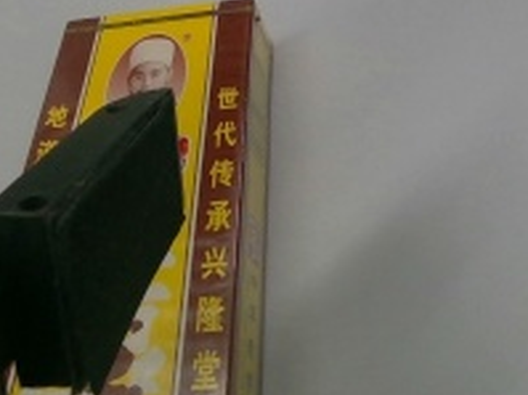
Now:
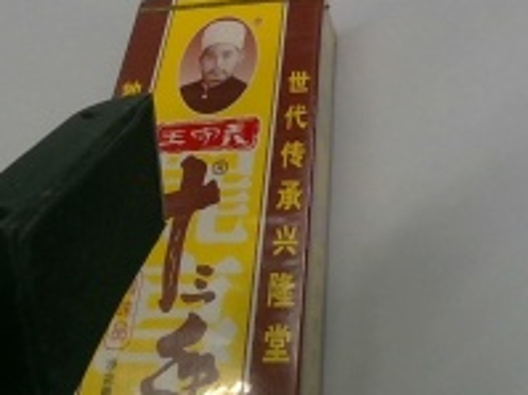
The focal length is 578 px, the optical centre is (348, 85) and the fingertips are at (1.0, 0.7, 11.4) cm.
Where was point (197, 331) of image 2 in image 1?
[125, 363]
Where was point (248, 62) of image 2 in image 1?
[176, 80]
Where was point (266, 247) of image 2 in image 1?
[195, 271]
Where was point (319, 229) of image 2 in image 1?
[253, 248]
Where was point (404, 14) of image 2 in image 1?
[340, 22]
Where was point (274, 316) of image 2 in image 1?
[203, 342]
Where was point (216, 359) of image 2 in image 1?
[143, 390]
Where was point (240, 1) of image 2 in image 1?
[168, 17]
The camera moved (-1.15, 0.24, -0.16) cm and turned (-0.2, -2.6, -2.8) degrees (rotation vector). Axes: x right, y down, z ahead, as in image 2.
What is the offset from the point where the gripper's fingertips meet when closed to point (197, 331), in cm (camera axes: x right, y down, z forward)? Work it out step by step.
In image 1: (125, 363)
Lens distortion: small
Corrected for the turn = (125, 363) rotated by (0.2, 2.6, 2.8) degrees = (142, 346)
Parallax in x = 142 - 197 = -55 px
Pixels from centre = 142 - 348 = -206 px
Depth = (focal length × move right - pixels from centre × move ahead) / parallax = (578 × (-1.15) - (-206) × (-0.16)) / (-55) = (-664.7 - 32.96) / (-55) = -697.66 / (-55) = 12.7 cm
Right of the camera = (x - centre x) × depth / focal length = (197 - 348) × 12.7 / 578 = -3.3 cm
Down from the camera = (y - centre y) × depth / focal length = (331 - 85) × 12.7 / 578 = 5.4 cm
From the fingertips = (right, down, depth) - fingertips = (-3.3, 5.4, 12.7) - (1.0, 0.7, 11.4) = (-4.3, 4.7, 1.3) cm
Is that point where the fingertips would close? no
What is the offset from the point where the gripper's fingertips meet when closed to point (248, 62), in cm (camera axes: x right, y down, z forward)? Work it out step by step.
In image 1: (176, 80)
Lens distortion: small
Corrected for the turn = (176, 80) rotated by (0.2, 2.6, 2.8) degrees = (205, 70)
Parallax in x = 205 - 248 = -43 px
Pixels from centre = 205 - 348 = -143 px
Depth = (focal length × move right - pixels from centre × move ahead) / parallax = (578 × (-1.15) - (-143) × (-0.16)) / (-43) = (-664.7 - 22.88) / (-43) = -687.58 / (-43) = 16.0 cm
Right of the camera = (x - centre x) × depth / focal length = (248 - 348) × 16.0 / 578 = -2.8 cm
Down from the camera = (y - centre y) × depth / focal length = (62 - 85) × 16.0 / 578 = -0.6 cm
From the fingertips = (right, down, depth) - fingertips = (-2.8, -0.6, 16.0) - (1.0, 0.7, 11.4) = (-3.8, -1.3, 4.6) cm
Is that point where the fingertips would close? no
